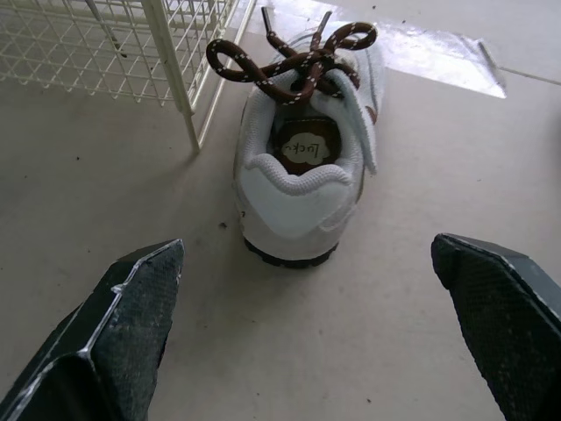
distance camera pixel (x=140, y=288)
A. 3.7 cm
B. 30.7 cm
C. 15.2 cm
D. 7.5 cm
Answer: D.
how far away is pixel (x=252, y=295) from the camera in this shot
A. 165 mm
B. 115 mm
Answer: A.
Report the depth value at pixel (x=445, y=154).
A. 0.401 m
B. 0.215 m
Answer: B.
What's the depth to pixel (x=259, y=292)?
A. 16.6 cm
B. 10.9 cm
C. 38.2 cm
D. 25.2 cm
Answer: A.
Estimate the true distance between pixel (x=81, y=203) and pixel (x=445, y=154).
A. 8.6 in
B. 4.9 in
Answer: A.
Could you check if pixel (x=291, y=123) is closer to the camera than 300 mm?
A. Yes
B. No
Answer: A.
